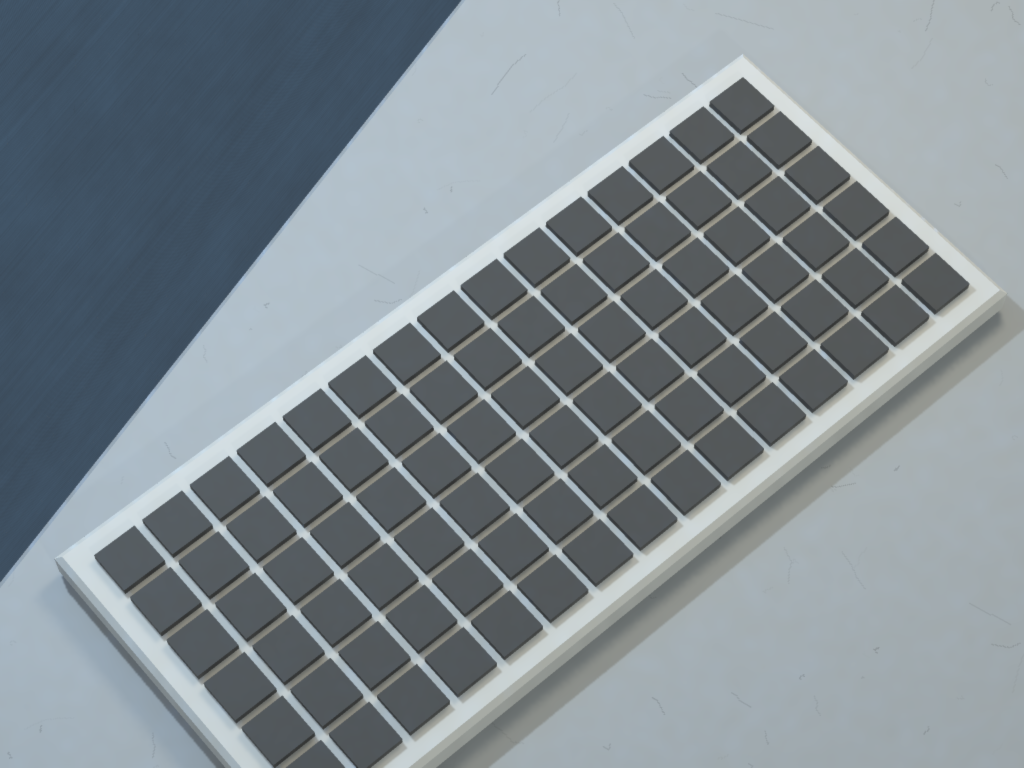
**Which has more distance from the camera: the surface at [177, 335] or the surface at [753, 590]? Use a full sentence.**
When the surface at [753, 590] and the surface at [177, 335] are compared by camera distance, the farther is the surface at [177, 335].

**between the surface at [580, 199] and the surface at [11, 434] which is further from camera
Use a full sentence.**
For the surface at [580, 199] versus the surface at [11, 434], the deeper object is the surface at [11, 434].

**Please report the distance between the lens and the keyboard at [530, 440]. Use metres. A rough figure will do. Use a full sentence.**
Measured from the camera, the keyboard at [530, 440] is 0.82 meters away.

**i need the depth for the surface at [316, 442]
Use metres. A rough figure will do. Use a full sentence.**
In this image, the depth of the surface at [316, 442] is roughly 0.81 meters.

